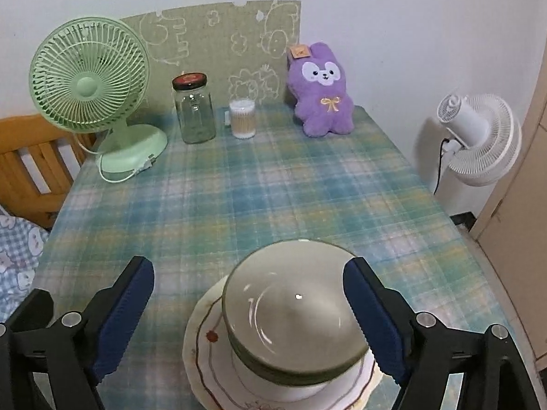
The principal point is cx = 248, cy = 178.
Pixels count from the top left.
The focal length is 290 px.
Prompt: Suppose the camera sits at the origin with axes x forward, y left, z up. Where, in millimeters, is the purple plush toy?
Response: 568, -157, 185

Prompt: Identify the green fan and give its position relative to the camera as x, y, z in millimeters, using the axes x forward, y left, z up.
Response: 382, 248, 154

Prompt: Estimate the camera-relative 3D coordinates of the jar. Units: millimeters. Axes: x forward, y left, z up.
Response: 539, 101, 149

